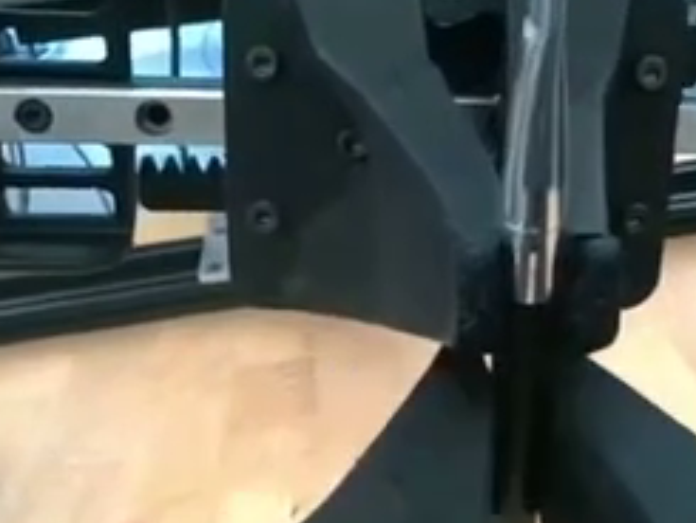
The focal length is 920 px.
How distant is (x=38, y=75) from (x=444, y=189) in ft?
0.294

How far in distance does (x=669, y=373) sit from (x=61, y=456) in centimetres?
30.4

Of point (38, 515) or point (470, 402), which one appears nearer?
point (470, 402)

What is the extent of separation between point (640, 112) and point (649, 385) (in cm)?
33.2

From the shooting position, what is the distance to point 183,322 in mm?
572

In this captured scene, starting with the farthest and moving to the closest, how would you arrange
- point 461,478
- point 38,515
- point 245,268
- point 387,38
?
point 38,515 > point 245,268 > point 387,38 > point 461,478

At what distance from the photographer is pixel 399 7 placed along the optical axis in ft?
0.449

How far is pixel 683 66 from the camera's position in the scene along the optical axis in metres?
0.144

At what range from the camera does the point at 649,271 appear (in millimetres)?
151

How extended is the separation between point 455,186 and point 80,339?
493mm

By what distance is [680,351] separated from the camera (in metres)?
0.468

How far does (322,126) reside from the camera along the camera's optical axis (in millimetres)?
141

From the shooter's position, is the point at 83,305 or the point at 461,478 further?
the point at 83,305

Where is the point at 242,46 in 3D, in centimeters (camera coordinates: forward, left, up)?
(14.1, 1.6, 3.3)

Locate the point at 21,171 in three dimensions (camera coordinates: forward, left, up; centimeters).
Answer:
(17.1, 5.9, 1.6)

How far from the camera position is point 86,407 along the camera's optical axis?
506 mm

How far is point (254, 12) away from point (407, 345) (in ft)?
1.263

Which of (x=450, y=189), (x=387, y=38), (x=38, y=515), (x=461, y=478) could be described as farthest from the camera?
(x=38, y=515)

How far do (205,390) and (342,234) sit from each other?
14.71 inches

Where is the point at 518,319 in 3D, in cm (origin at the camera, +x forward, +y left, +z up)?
(9.7, -1.8, -0.6)

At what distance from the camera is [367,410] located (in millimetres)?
464

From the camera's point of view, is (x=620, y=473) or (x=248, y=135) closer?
(x=620, y=473)

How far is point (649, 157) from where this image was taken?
146mm
